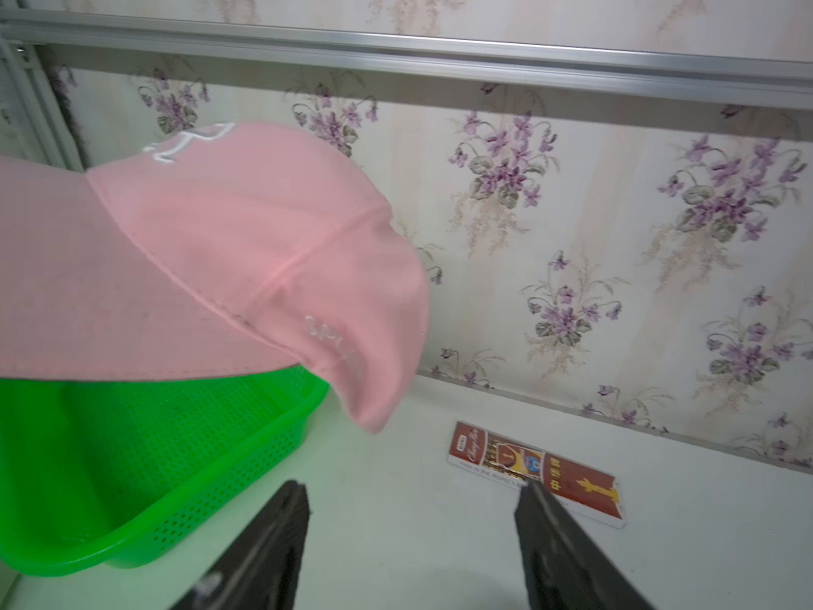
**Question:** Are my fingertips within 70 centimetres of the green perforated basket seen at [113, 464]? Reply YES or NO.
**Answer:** YES

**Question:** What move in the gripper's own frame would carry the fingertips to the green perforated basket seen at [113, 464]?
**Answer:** left: 32.2 centimetres; down: 22.6 centimetres; forward: 19.5 centimetres

